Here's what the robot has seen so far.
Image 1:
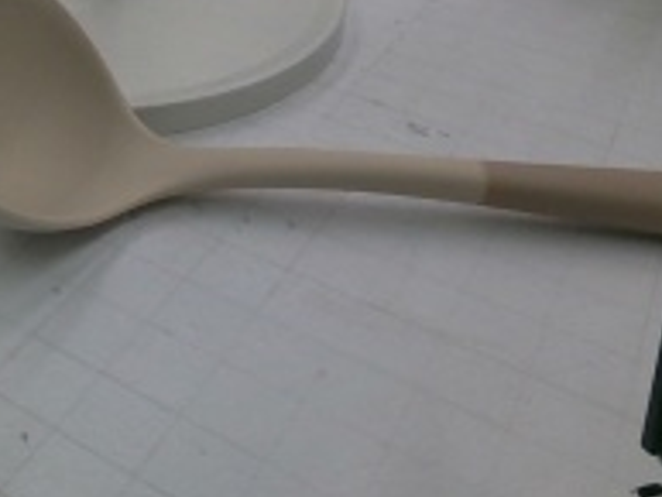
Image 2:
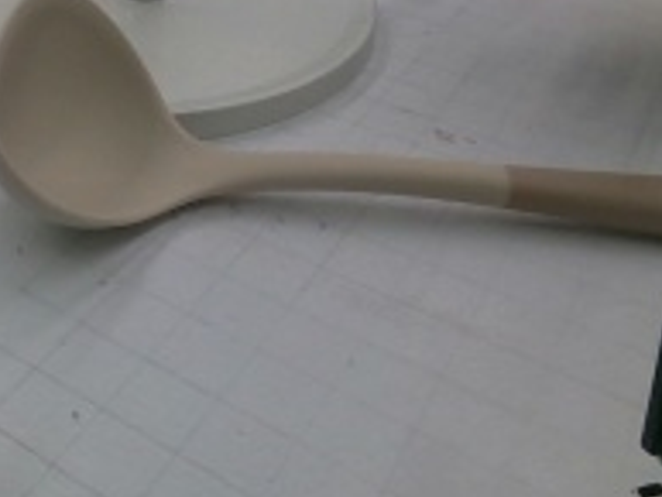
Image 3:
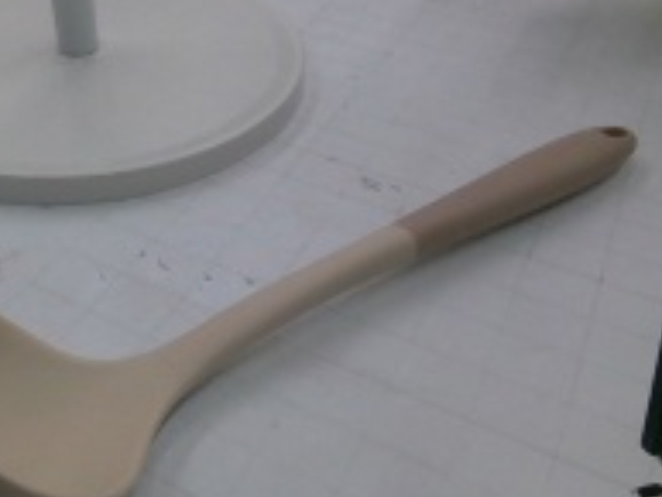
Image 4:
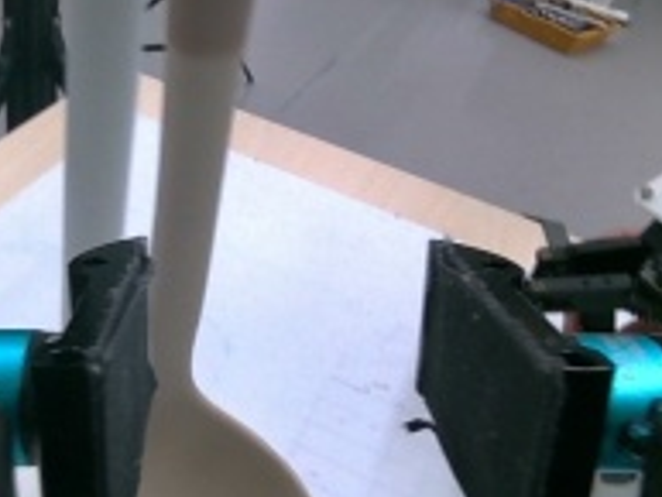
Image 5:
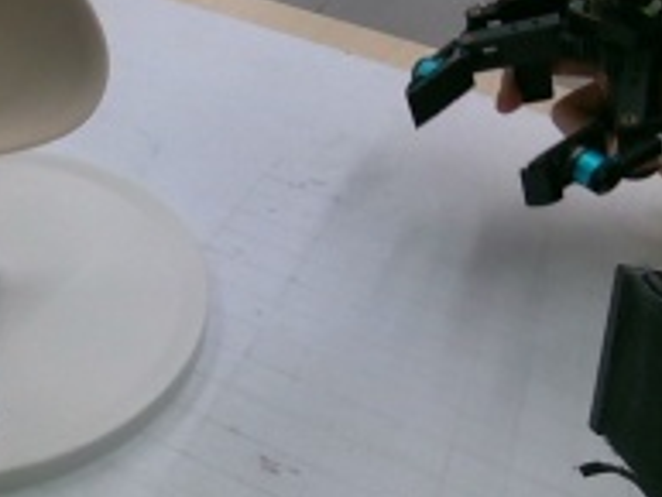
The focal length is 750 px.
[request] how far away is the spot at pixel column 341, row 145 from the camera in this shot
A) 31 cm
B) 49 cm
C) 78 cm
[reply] B) 49 cm
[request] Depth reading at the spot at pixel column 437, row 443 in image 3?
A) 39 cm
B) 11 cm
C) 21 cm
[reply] C) 21 cm
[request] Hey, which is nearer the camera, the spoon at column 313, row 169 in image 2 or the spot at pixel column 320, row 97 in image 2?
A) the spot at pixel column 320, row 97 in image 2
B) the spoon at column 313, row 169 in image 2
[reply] B) the spoon at column 313, row 169 in image 2
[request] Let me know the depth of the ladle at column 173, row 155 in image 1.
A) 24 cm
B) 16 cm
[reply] A) 24 cm
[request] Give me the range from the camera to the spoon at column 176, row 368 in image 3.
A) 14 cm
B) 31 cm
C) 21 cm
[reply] C) 21 cm
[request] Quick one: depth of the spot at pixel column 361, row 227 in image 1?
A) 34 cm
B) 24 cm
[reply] B) 24 cm
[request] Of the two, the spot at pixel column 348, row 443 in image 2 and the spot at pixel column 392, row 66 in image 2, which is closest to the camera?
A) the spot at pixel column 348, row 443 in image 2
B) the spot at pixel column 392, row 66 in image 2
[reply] A) the spot at pixel column 348, row 443 in image 2
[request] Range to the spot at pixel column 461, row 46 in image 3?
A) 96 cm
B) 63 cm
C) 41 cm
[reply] C) 41 cm
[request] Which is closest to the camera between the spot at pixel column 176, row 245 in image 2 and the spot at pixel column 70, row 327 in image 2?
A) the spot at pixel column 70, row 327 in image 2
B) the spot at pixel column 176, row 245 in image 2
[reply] A) the spot at pixel column 70, row 327 in image 2
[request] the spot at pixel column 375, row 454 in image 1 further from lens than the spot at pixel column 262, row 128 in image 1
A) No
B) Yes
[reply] A) No
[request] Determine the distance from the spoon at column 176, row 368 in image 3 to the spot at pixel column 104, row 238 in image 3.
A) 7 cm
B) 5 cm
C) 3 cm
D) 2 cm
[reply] A) 7 cm
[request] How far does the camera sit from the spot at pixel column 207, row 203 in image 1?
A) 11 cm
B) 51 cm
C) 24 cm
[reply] C) 24 cm
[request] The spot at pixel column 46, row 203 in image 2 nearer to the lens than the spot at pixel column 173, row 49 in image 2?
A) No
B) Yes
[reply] B) Yes
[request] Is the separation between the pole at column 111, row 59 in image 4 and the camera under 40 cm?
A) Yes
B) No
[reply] A) Yes
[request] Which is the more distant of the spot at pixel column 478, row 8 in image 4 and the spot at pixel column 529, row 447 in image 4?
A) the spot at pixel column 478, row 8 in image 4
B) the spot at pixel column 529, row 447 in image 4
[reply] A) the spot at pixel column 478, row 8 in image 4
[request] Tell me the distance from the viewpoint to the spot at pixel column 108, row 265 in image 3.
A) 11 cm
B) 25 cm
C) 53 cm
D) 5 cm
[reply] B) 25 cm
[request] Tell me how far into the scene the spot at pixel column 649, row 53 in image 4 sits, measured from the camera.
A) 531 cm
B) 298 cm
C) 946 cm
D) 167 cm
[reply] B) 298 cm
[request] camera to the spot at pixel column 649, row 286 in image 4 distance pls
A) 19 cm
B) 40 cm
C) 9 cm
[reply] B) 40 cm
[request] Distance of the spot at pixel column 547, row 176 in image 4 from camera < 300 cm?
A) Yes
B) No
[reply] A) Yes
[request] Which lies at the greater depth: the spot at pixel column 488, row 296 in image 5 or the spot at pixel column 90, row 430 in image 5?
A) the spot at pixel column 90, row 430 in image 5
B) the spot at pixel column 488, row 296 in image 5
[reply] B) the spot at pixel column 488, row 296 in image 5
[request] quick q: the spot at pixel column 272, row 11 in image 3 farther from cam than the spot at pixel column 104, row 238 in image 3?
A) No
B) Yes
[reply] B) Yes
